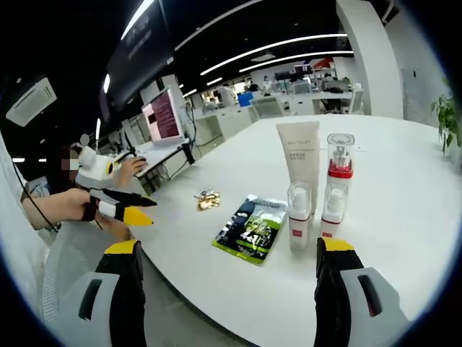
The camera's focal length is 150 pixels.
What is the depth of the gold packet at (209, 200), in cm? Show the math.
Physical span ≈ 6.5 cm
Edge pixels: (198, 203), (220, 198)
Apparent span = √((220 − 198)² + (203 − 198)²) = 23 px
Distance = focal length × physical span / apparent span = 150 × 6.5 / 23 = 42.4 cm
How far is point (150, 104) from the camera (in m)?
0.649
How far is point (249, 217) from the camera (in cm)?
31.8
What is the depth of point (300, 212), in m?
0.170
